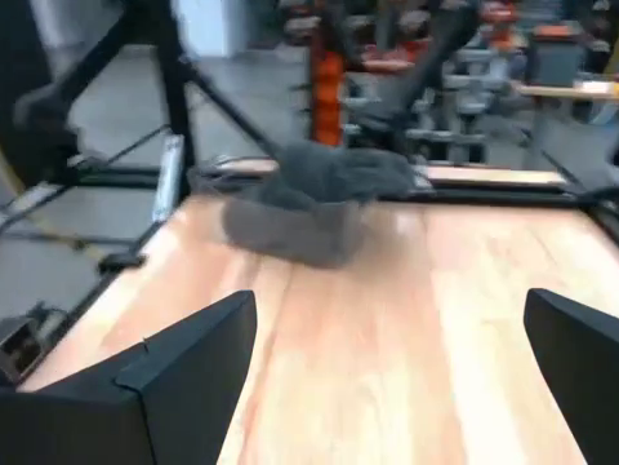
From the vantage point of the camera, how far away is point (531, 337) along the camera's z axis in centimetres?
9.8

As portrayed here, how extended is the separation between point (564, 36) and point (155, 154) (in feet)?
9.304

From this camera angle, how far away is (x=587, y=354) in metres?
0.077

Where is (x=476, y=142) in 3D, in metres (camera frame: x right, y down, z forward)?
(0.947, -0.508, 2.297)

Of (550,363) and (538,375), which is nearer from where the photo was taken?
(550,363)

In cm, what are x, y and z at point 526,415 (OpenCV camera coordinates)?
(20.0, 16.8, 36.5)

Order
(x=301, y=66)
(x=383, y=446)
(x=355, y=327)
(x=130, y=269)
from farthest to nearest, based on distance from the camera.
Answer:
(x=301, y=66) > (x=130, y=269) > (x=355, y=327) > (x=383, y=446)

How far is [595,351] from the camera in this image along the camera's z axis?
7.5 cm

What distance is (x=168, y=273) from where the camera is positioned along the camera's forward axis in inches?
23.14

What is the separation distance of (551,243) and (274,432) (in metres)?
0.505

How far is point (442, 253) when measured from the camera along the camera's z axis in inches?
23.88

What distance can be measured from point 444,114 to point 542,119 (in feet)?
2.053

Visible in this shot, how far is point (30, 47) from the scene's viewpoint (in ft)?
9.074

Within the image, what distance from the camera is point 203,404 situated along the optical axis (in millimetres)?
80

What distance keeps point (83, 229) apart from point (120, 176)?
1.954 m

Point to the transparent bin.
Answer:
[301, 221]

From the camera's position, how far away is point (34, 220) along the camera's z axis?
105.04 inches

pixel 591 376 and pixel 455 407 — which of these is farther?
pixel 455 407
